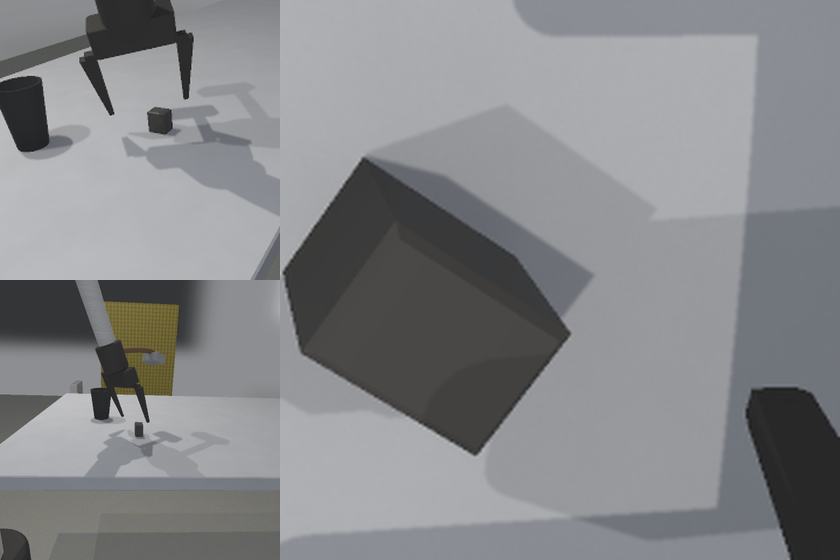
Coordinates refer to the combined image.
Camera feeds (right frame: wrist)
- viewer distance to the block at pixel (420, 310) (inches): 6
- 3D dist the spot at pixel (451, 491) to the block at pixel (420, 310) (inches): 2
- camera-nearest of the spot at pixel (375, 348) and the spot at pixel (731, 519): spot at pixel (375, 348)
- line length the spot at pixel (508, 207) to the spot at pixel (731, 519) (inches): 3
